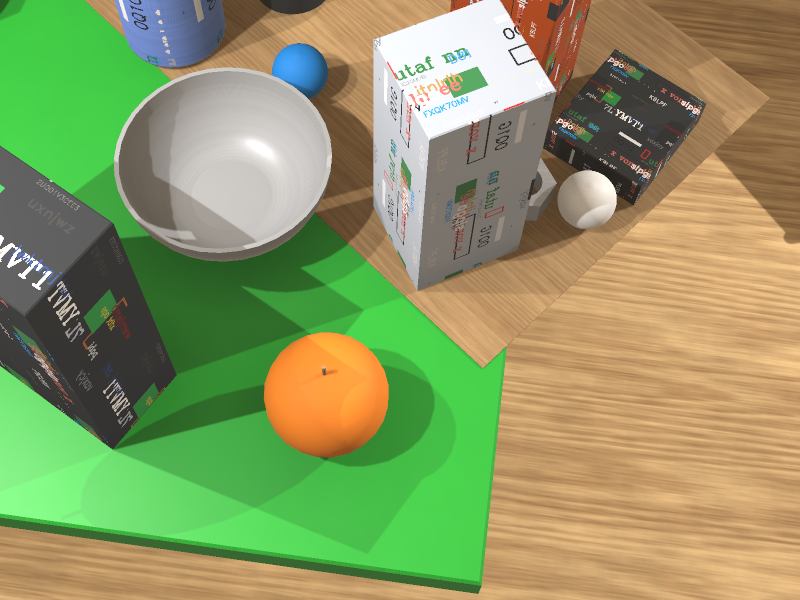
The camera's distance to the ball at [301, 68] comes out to 0.812m.
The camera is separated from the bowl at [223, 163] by 0.816m.
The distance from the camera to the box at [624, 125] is 0.811m.
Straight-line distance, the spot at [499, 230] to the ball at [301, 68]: 0.186m.
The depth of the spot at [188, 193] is 0.805m.
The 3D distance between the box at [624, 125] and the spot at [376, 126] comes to 0.198m.
